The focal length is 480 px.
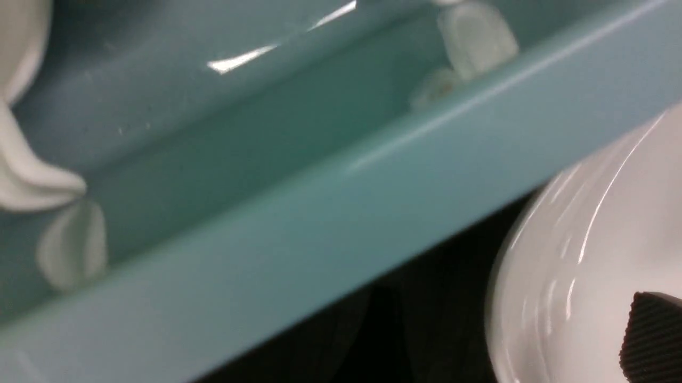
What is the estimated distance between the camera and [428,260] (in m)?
0.14

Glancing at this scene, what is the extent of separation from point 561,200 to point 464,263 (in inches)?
1.32

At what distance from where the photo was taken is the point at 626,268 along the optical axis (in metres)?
0.15

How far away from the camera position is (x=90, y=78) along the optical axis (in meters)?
0.12

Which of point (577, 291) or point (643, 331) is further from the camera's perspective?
point (577, 291)

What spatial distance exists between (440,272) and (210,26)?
9.3 centimetres

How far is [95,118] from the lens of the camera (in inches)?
4.91

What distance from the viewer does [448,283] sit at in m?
0.14

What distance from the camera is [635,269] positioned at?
0.497 ft

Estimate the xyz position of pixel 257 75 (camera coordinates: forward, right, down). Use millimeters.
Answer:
(129, -23, -33)

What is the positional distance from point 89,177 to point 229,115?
1.56 inches

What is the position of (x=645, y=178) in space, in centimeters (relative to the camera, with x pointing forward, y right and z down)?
(14.8, 9.3, -0.6)

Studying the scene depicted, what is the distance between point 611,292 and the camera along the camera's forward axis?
0.495ft

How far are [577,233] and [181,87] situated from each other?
4.78 inches

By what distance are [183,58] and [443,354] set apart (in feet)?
0.36

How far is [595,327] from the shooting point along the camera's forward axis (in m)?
0.15

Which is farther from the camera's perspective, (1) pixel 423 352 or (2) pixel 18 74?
(1) pixel 423 352

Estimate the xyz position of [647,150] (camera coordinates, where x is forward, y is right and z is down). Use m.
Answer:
(0.146, 0.092, -0.014)

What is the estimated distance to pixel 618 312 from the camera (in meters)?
0.15

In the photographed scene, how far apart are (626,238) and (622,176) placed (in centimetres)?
2.0

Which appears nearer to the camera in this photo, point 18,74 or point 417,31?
point 18,74
